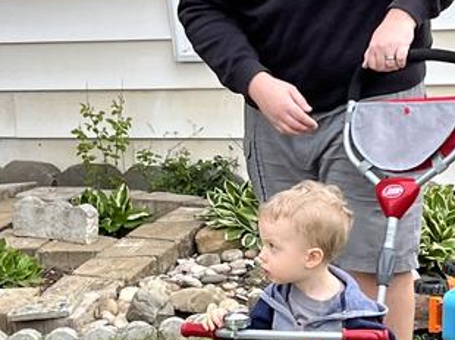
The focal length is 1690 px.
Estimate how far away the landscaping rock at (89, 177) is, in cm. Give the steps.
Edges: (57, 176), (122, 176)
Real size ~ 35.8 cm
Size in pixels = 122 - 57 = 65 px
Depth = focal length * real size / size in pixels = 1690 * 35.8 / 65 = 930.8 cm
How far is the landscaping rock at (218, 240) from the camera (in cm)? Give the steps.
Edges: (194, 243), (236, 243)
Real size ~ 19.4 cm
Size in pixels = 236 - 194 = 42 px
Depth = focal length * real size / size in pixels = 1690 * 19.4 / 42 = 780.6 cm
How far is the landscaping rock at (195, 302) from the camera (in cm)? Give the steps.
Edges: (173, 305), (222, 297)
Real size ~ 21.0 cm
Size in pixels = sqrt((222 - 173)**2 + (305 - 297)**2) = 50 px
Depth = focal length * real size / size in pixels = 1690 * 21.0 / 50 = 709.8 cm
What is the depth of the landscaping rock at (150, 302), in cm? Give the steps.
Edges: (127, 311), (174, 311)
Real size ~ 19.9 cm
Size in pixels = 174 - 127 = 47 px
Depth = focal length * real size / size in pixels = 1690 * 19.9 / 47 = 715.6 cm
